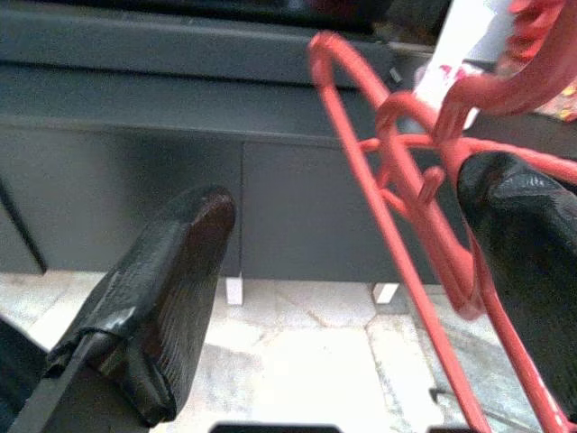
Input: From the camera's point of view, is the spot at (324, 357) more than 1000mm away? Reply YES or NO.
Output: NO
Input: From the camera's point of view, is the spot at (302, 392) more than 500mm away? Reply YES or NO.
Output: YES
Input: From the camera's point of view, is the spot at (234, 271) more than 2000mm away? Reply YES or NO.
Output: NO
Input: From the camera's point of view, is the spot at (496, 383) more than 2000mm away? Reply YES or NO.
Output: NO
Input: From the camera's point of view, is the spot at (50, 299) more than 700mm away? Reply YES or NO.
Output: YES
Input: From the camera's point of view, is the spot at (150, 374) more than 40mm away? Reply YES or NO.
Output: YES
